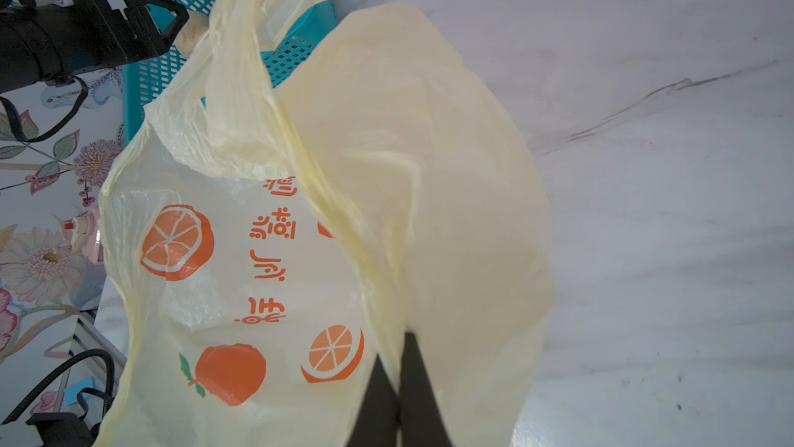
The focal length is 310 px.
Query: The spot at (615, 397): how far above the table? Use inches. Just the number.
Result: 0.0
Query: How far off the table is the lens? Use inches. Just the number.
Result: 12.1
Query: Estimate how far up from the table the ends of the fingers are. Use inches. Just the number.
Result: 8.5
